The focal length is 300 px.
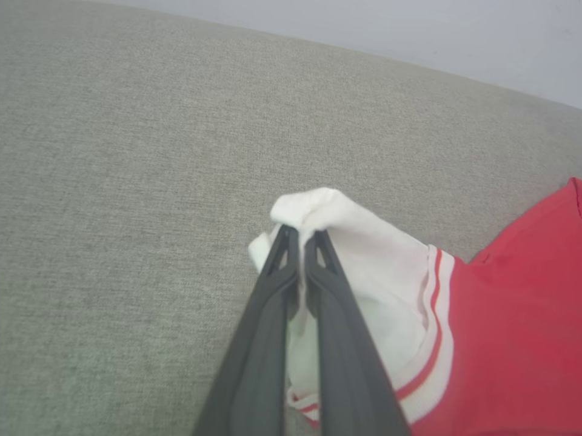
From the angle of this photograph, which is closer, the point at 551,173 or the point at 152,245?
the point at 152,245

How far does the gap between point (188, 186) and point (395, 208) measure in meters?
0.14

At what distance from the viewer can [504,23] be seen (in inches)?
19.01

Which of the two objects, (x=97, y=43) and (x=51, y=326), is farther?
(x=97, y=43)

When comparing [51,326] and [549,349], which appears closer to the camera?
[51,326]

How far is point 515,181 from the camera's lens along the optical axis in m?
0.26

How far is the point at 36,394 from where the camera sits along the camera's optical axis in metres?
0.13

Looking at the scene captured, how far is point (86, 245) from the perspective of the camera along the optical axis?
16.3 cm

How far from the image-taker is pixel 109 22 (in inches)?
12.16

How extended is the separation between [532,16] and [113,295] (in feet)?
2.40

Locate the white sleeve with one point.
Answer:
(363, 254)

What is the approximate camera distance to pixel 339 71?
322mm

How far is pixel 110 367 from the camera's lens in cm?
13.9

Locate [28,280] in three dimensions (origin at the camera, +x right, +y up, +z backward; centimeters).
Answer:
(-12.9, -3.1, -14.9)

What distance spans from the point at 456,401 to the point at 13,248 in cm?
24.5

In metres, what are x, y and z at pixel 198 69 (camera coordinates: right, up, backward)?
(-0.085, 0.137, -0.272)

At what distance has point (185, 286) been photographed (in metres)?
0.16

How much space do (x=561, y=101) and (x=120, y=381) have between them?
2.948 feet
